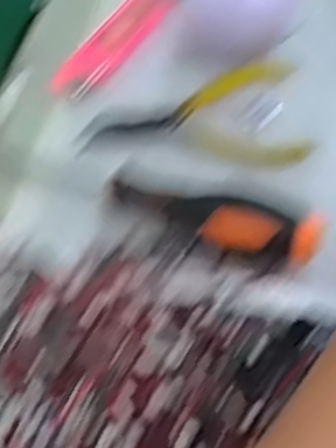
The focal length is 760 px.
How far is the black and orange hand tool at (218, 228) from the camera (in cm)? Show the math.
Edges: (111, 193), (322, 238)
True size across the line of sight ≈ 10.3 cm
Size in pixels = √((322 − 111)² + (238 − 193)²) = 216 px
Depth = focal length × true size ÷ size in pixels = 760 × 10.3 ÷ 216 = 36.2 cm
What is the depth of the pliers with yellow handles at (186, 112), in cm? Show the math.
Edges: (86, 144), (313, 144)
True size across the line of sight ≈ 11.8 cm
Size in pixels = 313 − 86 = 227 px
Depth = focal length × true size ÷ size in pixels = 760 × 11.8 ÷ 227 = 39.5 cm
